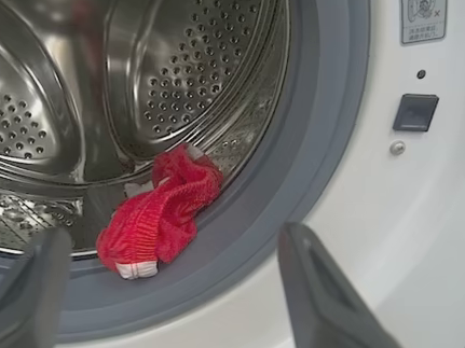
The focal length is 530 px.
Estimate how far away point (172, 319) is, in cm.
36.2
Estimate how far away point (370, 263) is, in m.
0.356
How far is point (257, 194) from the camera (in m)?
0.335
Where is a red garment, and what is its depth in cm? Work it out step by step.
Pixel: (145, 238)
Opposite edges: (117, 273), (206, 156)
Apparent size = sqrt((206 - 117)^2 + (273 - 156)^2) = 147 px
Real size ≈ 10.3 cm
Distance = focal length * real size / apparent size = 530 * 10.3 / 147 = 37.1 cm
